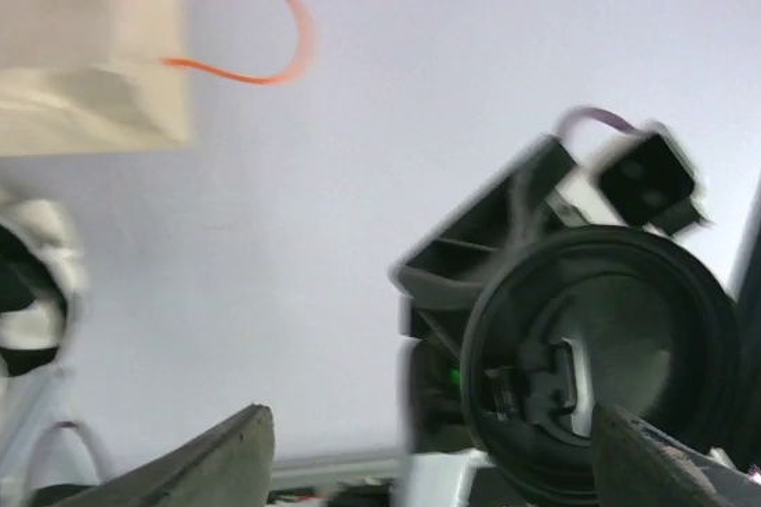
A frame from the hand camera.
<question>Robot, how far forward along the tool axis is the black lid @ (604,321) from your fingertips?
A) 84 millimetres
B) 43 millimetres
C) 164 millimetres</question>
<answer>B)</answer>
<question>Tell me whether the black lid @ (604,321) is left or right of the end effector.
A) right
B) left</question>
<answer>A)</answer>
